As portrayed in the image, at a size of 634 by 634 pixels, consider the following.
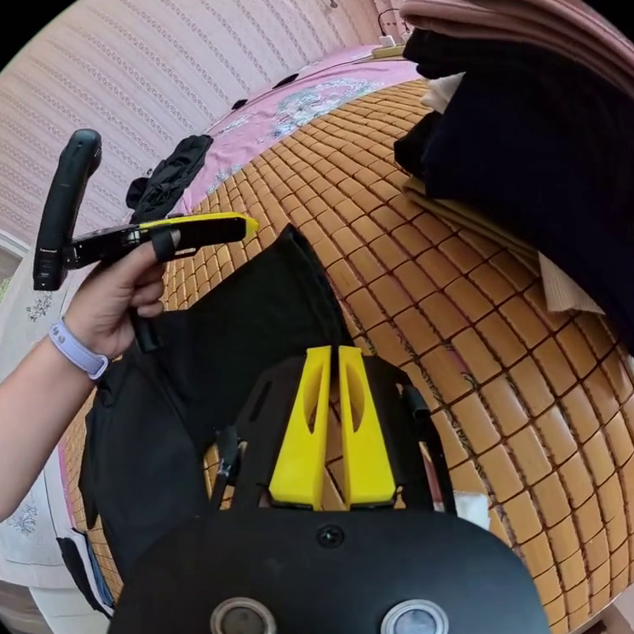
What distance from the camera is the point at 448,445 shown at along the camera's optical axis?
0.125 m

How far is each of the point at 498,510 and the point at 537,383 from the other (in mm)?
88

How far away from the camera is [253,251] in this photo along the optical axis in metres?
0.294

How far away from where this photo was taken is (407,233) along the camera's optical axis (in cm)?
20.6

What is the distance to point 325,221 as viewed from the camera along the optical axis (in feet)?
0.852

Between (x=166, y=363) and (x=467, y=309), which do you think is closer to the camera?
(x=467, y=309)

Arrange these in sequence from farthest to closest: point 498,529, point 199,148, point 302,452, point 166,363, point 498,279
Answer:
1. point 199,148
2. point 166,363
3. point 498,279
4. point 498,529
5. point 302,452

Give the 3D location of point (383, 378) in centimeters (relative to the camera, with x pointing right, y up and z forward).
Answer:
(2.7, -2.4, 9.0)

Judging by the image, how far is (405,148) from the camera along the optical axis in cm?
18.3

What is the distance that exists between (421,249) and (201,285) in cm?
29.0

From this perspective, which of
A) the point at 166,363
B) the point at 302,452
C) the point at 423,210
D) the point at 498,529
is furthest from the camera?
the point at 166,363

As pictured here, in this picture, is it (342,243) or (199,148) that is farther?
(199,148)

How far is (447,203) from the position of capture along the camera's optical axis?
18.3cm

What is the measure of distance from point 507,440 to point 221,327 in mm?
288

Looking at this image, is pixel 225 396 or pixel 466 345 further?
pixel 225 396

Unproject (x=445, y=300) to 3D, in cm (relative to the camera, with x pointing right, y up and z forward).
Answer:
(9.7, 1.5, 16.7)

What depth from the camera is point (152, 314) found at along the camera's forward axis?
0.198 meters

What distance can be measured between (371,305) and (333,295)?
3.6 cm

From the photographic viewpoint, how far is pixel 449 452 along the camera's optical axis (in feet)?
0.405

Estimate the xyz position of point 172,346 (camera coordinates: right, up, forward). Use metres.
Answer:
(-0.192, -0.034, 0.283)

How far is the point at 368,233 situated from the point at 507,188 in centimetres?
13.7

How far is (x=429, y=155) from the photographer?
4.89 inches

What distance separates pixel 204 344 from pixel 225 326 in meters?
0.037
